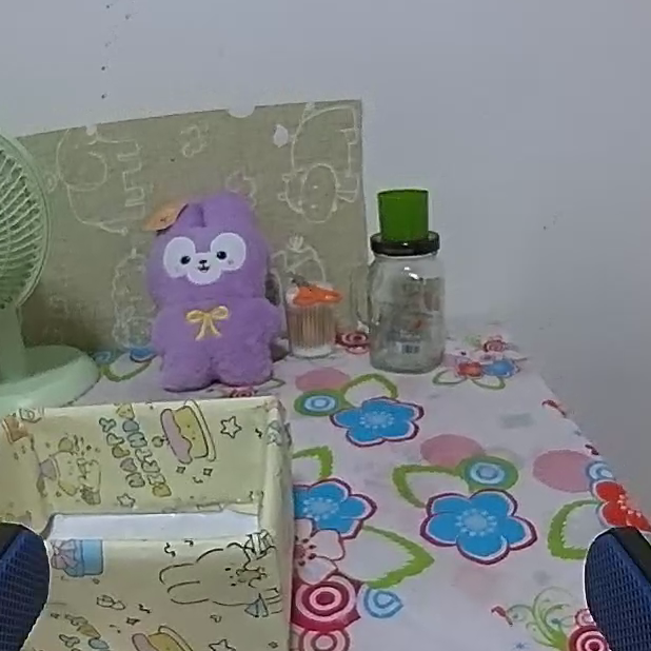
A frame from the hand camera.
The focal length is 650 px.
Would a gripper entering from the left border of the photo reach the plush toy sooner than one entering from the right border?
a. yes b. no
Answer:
a.
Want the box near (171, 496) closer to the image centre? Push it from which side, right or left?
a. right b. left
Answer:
b.
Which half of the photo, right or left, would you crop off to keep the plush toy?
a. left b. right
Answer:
b.
